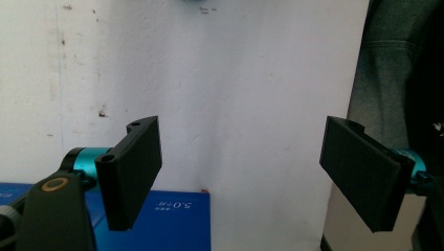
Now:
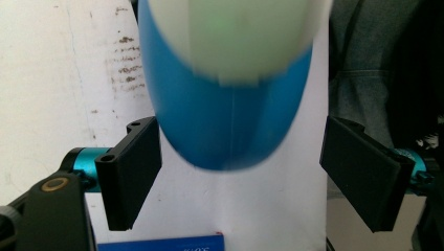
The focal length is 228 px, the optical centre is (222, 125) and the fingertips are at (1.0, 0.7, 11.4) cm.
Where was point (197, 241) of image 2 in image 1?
[178, 195]
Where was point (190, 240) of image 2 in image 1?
[169, 193]
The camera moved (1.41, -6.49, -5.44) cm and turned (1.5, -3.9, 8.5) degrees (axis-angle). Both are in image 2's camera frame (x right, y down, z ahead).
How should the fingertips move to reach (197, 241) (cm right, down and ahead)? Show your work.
In image 1: (178, 195)
Lens distortion: small
Corrected for the turn = (178, 195) rotated by (-1.5, 3.9, -8.5) degrees = (205, 205)
Disparity in y = 205 - 241 = -36 px
Pixels from centre = 205 - 125 = 80 px
Depth = (focal length * move down - pixels from centre * move ahead) / disparity = (228 * (-6.49) - 80 * (-5.44)) / (-36) = (-1479.72 - (-435.2)) / (-36) = -1044.52 / (-36) = 29.0 cm
Right of the camera = (x - centre x) * depth / focal length = (197 - 222) * 29.0 / 228 = -3.2 cm
Down from the camera = (y - centre y) * depth / focal length = (241 - 125) * 29.0 / 228 = 14.8 cm
From the fingertips = (right, down, depth) - fingertips = (-3.2, 14.8, 29.0) - (1.0, 0.7, 11.4) = (-4.2, 14.1, 17.6) cm
Between the fingers? no
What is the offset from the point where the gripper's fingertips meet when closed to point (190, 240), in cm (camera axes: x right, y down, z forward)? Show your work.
In image 1: (169, 193)
Lens distortion: small
Corrected for the turn = (169, 193) rotated by (-1.5, 3.9, -8.5) degrees = (196, 205)
Disparity in y = 205 - 240 = -35 px
Pixels from centre = 205 - 125 = 80 px
Depth = (focal length * move down - pixels from centre * move ahead) / disparity = (228 * (-6.49) - 80 * (-5.44)) / (-35) = (-1479.72 - (-435.2)) / (-35) = -1044.52 / (-35) = 29.8 cm
Right of the camera = (x - centre x) * depth / focal length = (190 - 222) * 29.8 / 228 = -4.2 cm
Down from the camera = (y - centre y) * depth / focal length = (240 - 125) * 29.8 / 228 = 15.0 cm
From the fingertips = (right, down, depth) - fingertips = (-4.2, 15.0, 29.8) - (1.0, 0.7, 11.4) = (-5.2, 14.3, 18.4) cm
Between the fingers? no
